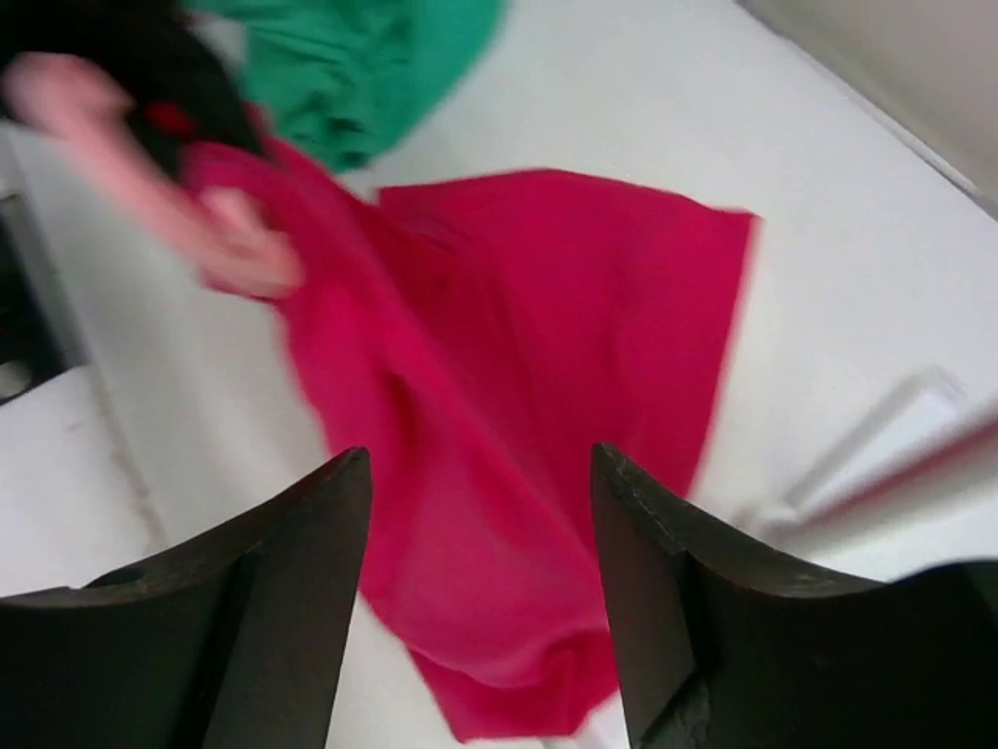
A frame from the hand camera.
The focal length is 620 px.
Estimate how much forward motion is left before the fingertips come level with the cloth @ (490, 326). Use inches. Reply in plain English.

About 9.9 in.

